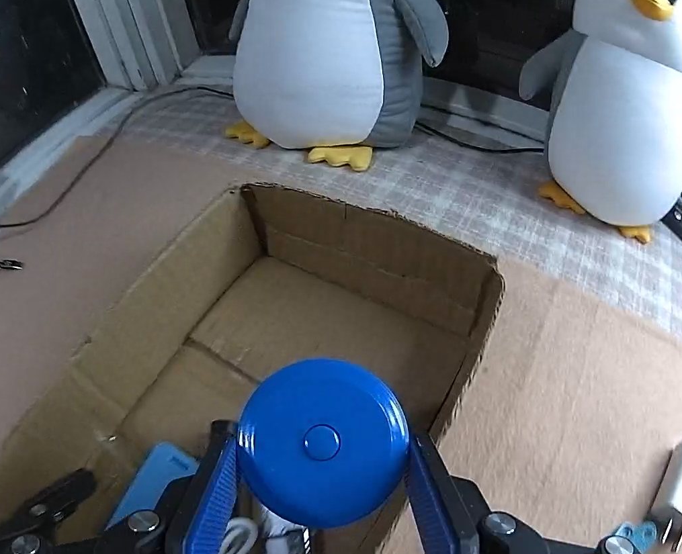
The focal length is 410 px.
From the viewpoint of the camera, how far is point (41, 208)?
0.38m

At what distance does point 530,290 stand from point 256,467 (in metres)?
0.22

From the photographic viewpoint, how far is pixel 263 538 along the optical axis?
0.16 meters

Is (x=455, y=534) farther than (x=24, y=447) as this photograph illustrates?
No

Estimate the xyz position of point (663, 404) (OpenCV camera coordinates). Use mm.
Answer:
(205, 70, 194)

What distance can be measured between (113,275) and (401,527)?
0.27m

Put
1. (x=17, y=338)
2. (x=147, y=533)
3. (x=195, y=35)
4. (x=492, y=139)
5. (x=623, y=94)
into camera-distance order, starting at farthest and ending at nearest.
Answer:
(x=195, y=35), (x=492, y=139), (x=17, y=338), (x=623, y=94), (x=147, y=533)

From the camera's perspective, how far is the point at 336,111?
0.33 meters

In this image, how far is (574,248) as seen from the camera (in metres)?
0.28

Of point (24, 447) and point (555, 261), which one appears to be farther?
point (555, 261)

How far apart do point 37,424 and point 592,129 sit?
0.39m

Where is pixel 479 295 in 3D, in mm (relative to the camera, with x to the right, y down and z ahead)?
(70, 8, 203)

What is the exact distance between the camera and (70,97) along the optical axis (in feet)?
1.59

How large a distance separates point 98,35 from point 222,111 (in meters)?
0.27

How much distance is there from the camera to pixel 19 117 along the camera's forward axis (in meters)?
0.42

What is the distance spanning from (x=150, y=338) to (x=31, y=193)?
363mm

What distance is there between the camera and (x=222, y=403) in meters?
0.22

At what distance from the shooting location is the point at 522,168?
1.128ft

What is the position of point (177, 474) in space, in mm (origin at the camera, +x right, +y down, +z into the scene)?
(-83, 99, 182)

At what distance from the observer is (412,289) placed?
23.1cm

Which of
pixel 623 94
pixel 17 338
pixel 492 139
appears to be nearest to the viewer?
pixel 623 94

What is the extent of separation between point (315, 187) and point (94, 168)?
27.9 cm

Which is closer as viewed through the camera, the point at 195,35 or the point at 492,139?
the point at 492,139
